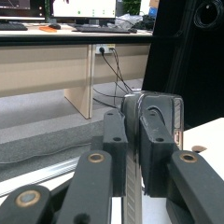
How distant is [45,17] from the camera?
1636mm

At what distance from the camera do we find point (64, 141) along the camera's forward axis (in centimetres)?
157.4

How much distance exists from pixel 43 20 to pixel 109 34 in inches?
22.10

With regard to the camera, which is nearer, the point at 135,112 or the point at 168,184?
the point at 168,184

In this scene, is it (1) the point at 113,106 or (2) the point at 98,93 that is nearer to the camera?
(1) the point at 113,106

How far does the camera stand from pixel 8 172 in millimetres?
1263

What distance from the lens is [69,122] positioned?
1.809 m

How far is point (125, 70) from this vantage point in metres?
1.826

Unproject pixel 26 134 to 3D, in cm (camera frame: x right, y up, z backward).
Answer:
(-67.9, -18.2, -160.9)

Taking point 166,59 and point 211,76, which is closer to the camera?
point 211,76

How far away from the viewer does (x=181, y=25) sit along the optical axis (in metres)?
1.325

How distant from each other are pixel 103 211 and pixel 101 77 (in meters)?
1.725

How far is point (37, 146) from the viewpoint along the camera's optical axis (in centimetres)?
149.2

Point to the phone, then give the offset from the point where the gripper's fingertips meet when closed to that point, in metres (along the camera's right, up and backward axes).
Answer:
(158,103), offset (0.018, 0.013, -0.008)

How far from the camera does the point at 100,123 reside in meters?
1.836

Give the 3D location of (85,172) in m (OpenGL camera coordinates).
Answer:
(-0.008, -0.019, -0.063)

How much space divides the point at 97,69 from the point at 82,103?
0.376 metres

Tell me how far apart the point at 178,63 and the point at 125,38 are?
464mm
